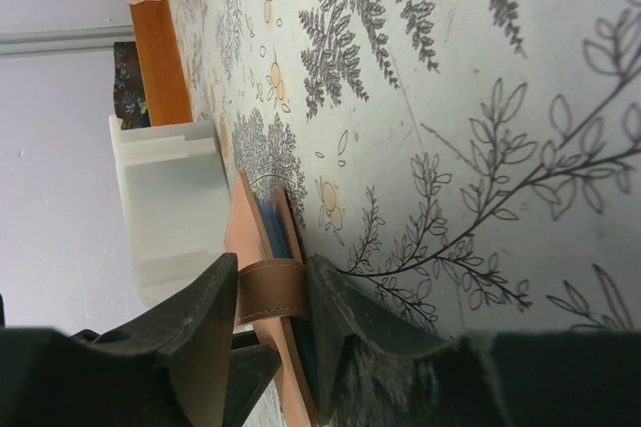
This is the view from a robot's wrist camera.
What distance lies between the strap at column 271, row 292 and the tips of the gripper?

Roughly 1.2 centimetres.

